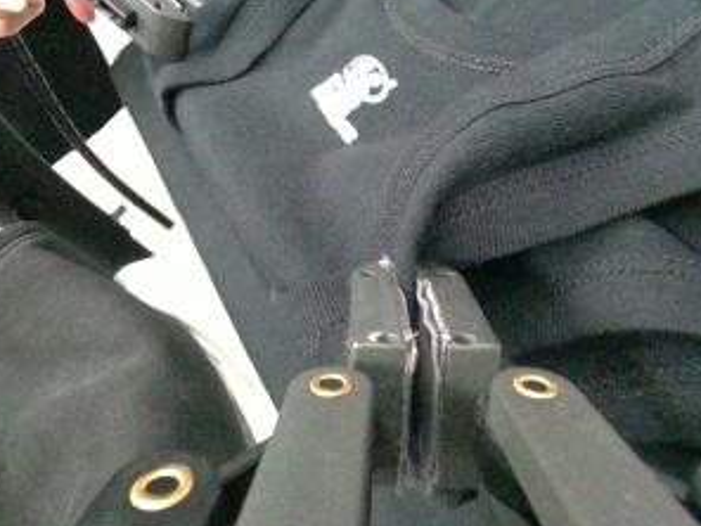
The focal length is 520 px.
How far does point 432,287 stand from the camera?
0.300 feet

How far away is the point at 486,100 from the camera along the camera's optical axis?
97mm

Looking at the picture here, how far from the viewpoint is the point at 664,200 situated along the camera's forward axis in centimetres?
9.5

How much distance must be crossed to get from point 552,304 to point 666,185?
0.028m

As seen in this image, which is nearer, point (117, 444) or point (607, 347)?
point (607, 347)

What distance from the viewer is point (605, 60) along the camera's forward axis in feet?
0.308

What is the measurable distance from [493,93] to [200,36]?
14.6 centimetres

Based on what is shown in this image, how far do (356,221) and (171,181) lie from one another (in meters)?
0.122

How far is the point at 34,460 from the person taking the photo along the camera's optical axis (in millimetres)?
215

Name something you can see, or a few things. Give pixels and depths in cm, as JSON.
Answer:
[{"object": "sweatshirt", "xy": [581, 110], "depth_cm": 9.1}]

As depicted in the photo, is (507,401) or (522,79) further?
(522,79)

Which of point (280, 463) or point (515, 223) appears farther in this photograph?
point (515, 223)

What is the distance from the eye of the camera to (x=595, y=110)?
90 mm

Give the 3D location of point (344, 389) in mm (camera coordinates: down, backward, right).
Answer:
(17, -67, -1)

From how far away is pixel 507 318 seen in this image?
0.106 meters

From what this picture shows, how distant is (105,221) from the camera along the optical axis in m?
0.462

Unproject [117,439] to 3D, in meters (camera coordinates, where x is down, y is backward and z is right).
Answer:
(0.070, -0.202, -0.092)

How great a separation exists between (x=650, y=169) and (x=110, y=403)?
0.689ft
